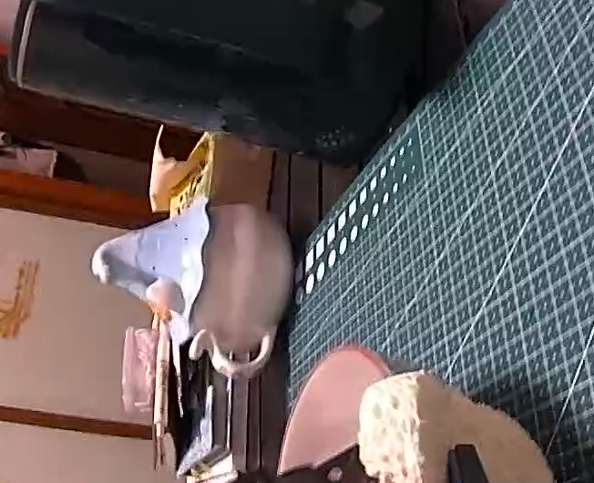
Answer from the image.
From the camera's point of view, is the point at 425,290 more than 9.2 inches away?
Yes.
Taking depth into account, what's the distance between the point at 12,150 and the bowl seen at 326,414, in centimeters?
305.9 centimeters.
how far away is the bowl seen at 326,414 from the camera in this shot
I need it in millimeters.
240 millimeters.
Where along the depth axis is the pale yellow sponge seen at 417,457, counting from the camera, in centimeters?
11.3 centimeters.
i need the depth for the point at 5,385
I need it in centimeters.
171.7 centimeters.
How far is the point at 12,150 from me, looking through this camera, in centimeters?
294.3 centimeters.
